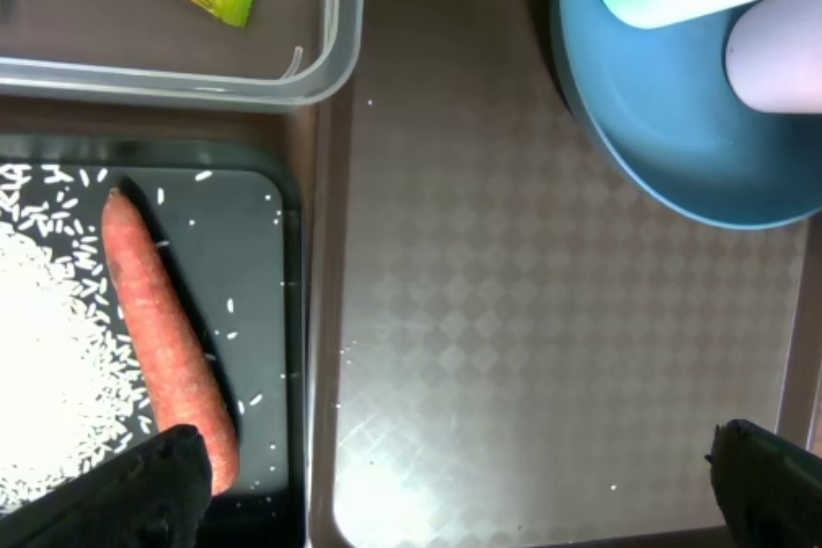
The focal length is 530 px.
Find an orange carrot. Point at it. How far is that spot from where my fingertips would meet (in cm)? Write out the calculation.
Where the fingertips would meet: at (450, 450), depth ~ 9.5 cm
Orange carrot: at (178, 375), depth ~ 21.6 cm
Forward = object depth - fingertip depth = 21.6 - 9.5 = 12.1 cm
Right of the fingertips ~ -11.3 cm
Down from the fingertips ~ 1.3 cm
Total distance = sqrt(forward**2 + right**2 + down**2) = sqrt(12.1**2 + (-11.3)**2 + 1.3**2) = 16.6 cm
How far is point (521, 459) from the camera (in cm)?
28.6
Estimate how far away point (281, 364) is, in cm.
24.7
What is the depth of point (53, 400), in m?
0.22
